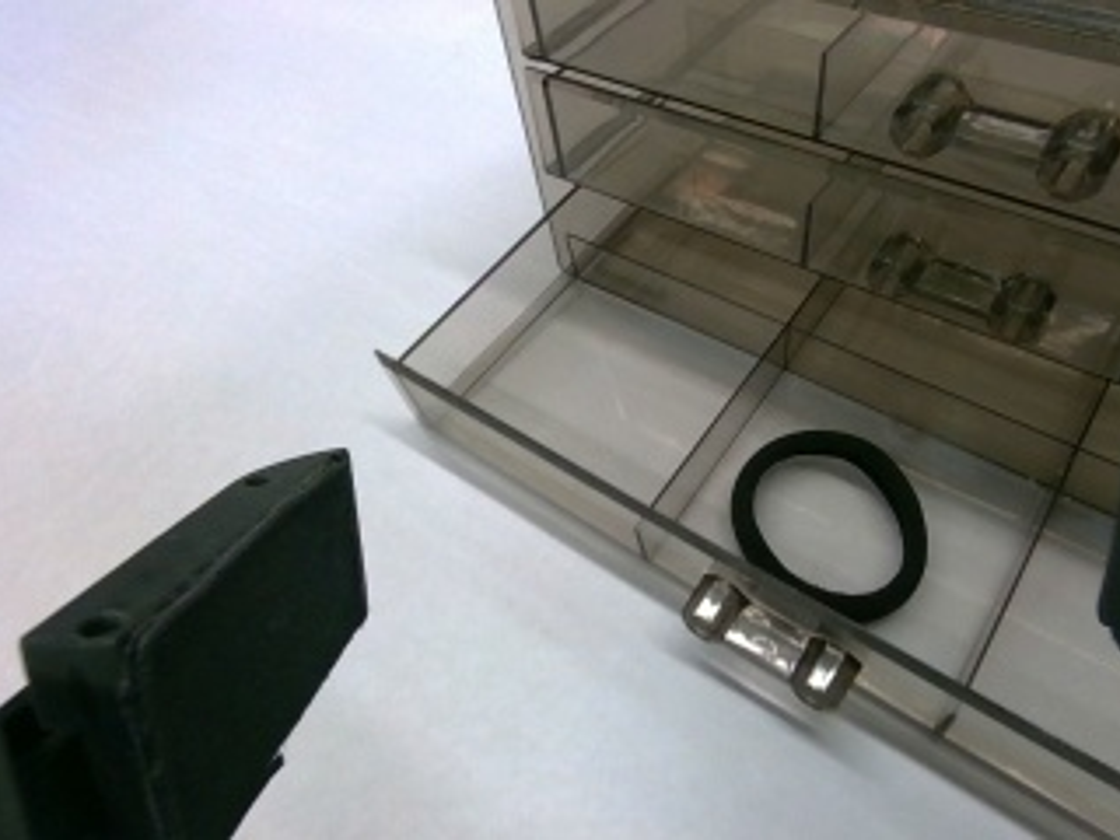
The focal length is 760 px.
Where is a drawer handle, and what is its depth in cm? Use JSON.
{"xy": [1076, 148], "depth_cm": 11.7}
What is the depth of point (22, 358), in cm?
24.0
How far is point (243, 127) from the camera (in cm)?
31.1
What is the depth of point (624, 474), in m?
0.195
